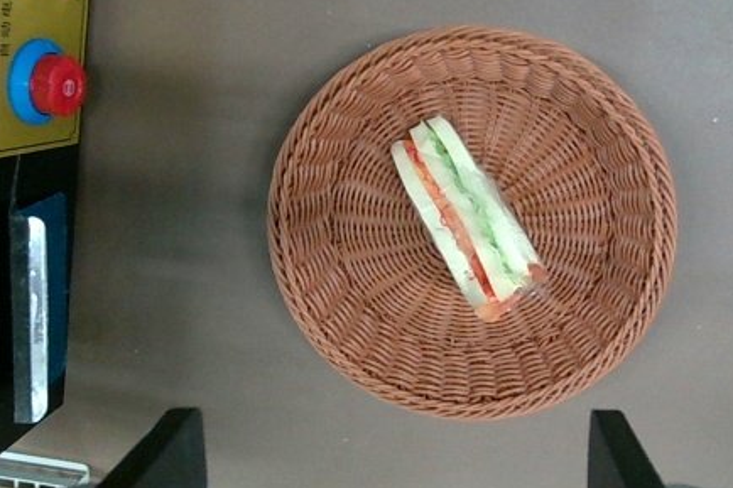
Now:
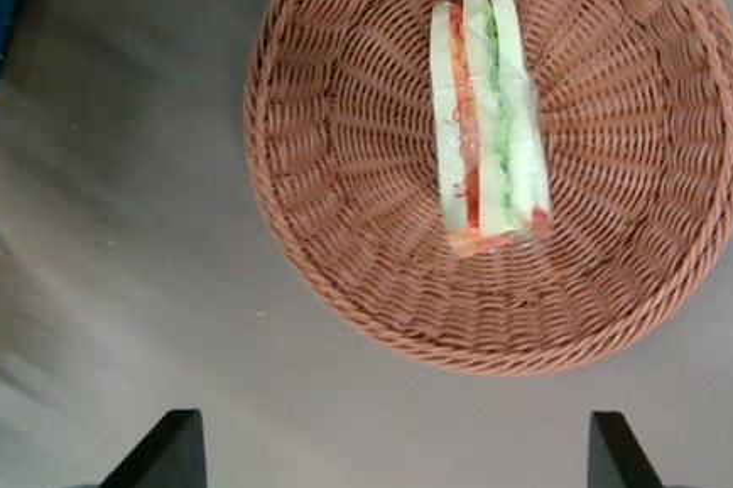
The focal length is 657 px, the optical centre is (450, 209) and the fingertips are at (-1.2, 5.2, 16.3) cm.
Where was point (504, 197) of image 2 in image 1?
[503, 265]
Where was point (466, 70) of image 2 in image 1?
[436, 185]
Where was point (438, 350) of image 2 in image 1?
[501, 404]
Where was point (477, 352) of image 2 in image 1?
[531, 392]
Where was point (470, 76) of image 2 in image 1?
[441, 189]
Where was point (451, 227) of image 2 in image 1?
[476, 303]
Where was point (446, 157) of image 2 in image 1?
[450, 255]
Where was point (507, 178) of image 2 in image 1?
[500, 251]
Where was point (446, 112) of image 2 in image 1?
[435, 222]
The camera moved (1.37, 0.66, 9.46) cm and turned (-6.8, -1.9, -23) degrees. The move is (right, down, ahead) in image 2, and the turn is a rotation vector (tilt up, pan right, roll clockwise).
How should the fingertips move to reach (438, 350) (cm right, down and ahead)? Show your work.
Same point in image 1: (501, 404)
Lens distortion: small
Without the rotation = (501, 404) rotated by (6.8, 1.9, 23) degrees = (458, 332)
Disparity in x = 458 - 438 = 20 px
Pixels from centre = 458 - 450 = 8 px
Depth = (focal length * move right - pixels from centre * move ahead) / disparity = (657 * 1.37 - 8 * 9.46) / 20 = (900.09 - 75.68) / 20 = 824.41 / 20 = 41.2 cm
Right of the camera = (x - centre x) * depth / focal length = (438 - 450) * 41.2 / 657 = -0.8 cm
Down from the camera = (y - centre y) * depth / focal length = (350 - 209) * 41.2 / 657 = 8.8 cm
From the fingertips = (right, down, depth) - fingertips = (-0.8, 8.8, 41.2) - (-1.2, 5.2, 16.3) = (0.4, 3.6, 24.9) cm
Is that point where the fingertips would close? no
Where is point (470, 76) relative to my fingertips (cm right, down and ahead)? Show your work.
Same point in image 1: (441, 189)
Lens distortion: small
Without the rotation = (441, 189) rotated by (6.8, 1.9, 23) degrees = (486, 115)
Disparity in y = 115 - 76 = 39 px
Pixels from centre = 115 - 209 = -94 px
Depth = (focal length * move down - pixels from centre * move ahead) / disparity = (657 * 0.66 - (-94) * 9.46) / 39 = (433.62 - (-889.24)) / 39 = 1322.86 / 39 = 33.9 cm
Right of the camera = (x - centre x) * depth / focal length = (470 - 450) * 33.9 / 657 = 1.0 cm
Down from the camera = (y - centre y) * depth / focal length = (76 - 209) * 33.9 / 657 = -6.9 cm
From the fingertips = (right, down, depth) - fingertips = (1.0, -6.9, 33.9) - (-1.2, 5.2, 16.3) = (2.2, -12.1, 17.6) cm
Is that point where the fingertips would close? no
